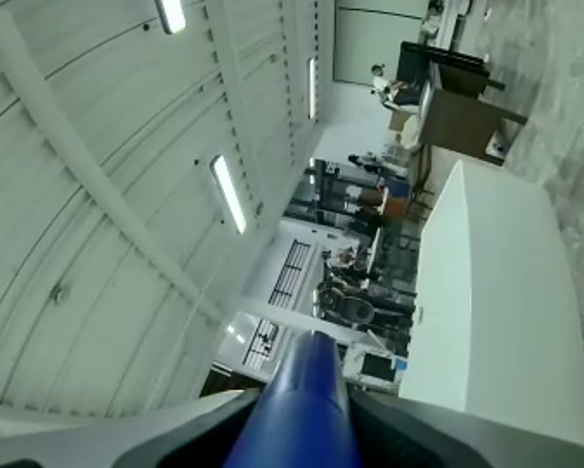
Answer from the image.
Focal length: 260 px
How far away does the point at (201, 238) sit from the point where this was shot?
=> Estimated at 319 cm.
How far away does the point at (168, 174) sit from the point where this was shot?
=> Estimated at 245 cm.
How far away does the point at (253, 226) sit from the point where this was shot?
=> Estimated at 452 cm.
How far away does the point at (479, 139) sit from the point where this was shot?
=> Estimated at 176 cm.
